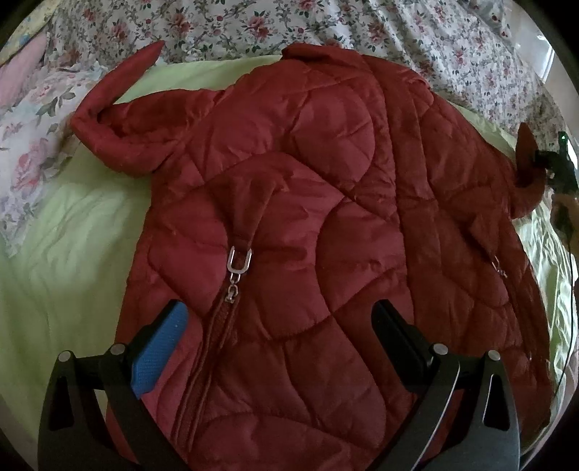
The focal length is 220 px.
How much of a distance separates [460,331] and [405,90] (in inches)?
11.04

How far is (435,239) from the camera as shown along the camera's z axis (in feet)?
0.611

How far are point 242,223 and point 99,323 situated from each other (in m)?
0.182

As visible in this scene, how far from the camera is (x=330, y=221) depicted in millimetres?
189

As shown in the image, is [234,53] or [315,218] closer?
[315,218]

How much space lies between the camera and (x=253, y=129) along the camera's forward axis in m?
0.192

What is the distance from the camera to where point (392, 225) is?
19.3 centimetres

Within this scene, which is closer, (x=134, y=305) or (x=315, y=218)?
(x=134, y=305)

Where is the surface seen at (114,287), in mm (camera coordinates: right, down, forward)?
(-166, 50, 177)

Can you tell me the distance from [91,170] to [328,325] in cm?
36.5

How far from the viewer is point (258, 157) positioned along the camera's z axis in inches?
7.66

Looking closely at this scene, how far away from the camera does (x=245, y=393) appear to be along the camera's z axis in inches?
5.10

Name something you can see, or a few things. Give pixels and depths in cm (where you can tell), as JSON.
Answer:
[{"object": "dark red quilted jacket", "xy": [307, 217], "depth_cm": 18.6}, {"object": "light green sheet", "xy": [65, 246]}]

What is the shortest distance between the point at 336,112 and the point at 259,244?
0.151 meters

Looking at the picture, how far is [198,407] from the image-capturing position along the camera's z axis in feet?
0.392

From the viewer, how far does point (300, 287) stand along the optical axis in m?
0.165

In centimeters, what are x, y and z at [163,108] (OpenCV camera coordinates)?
(-13.8, -15.3, 21.0)

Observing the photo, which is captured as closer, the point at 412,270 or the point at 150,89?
the point at 412,270
